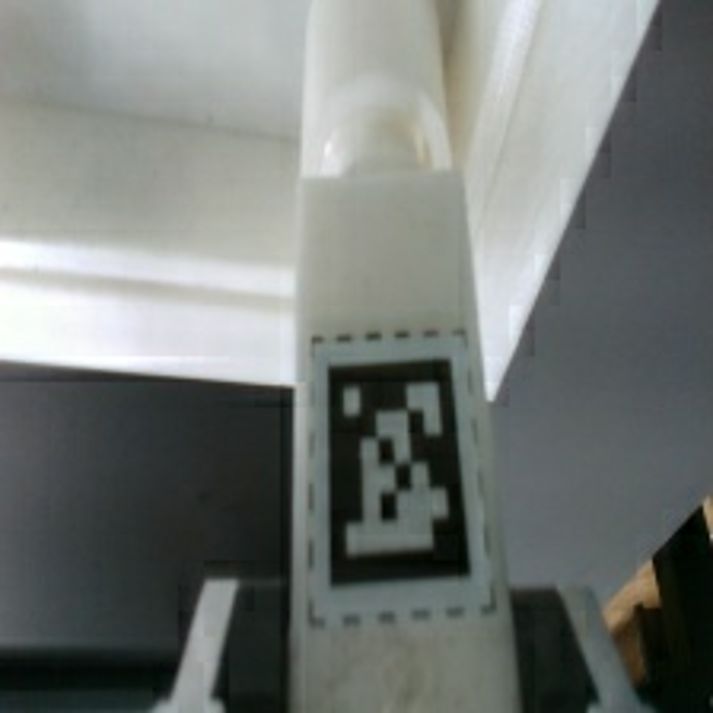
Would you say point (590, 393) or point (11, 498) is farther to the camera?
point (11, 498)

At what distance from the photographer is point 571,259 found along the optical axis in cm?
17.3

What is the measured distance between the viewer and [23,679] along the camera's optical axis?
0.364m

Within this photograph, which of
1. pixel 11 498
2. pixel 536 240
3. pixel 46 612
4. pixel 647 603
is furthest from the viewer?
pixel 647 603

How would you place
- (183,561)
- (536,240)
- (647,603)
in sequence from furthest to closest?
(647,603)
(183,561)
(536,240)

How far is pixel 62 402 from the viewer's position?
0.204 meters

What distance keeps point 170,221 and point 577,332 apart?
0.149 meters

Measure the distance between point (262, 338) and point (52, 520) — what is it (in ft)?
0.605

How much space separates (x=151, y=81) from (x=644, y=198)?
0.485 ft

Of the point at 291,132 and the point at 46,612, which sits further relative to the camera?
the point at 46,612

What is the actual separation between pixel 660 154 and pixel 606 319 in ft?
0.155

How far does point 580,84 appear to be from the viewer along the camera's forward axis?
10.1 centimetres

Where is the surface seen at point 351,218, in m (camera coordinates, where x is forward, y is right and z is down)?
(0.080, -0.002, -0.012)

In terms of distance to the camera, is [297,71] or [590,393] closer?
[297,71]

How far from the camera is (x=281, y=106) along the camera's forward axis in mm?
134

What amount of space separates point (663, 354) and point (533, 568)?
132 mm

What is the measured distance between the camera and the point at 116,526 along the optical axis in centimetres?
26.1

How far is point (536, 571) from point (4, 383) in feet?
0.933

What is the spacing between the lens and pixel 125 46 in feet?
0.408

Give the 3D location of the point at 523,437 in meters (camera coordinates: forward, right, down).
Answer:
(0.232, 0.075, 0.022)

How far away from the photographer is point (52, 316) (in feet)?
0.425

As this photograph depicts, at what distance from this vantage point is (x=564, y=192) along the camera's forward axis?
11.5 centimetres

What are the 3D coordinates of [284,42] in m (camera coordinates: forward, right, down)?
(0.125, -0.019, -0.043)
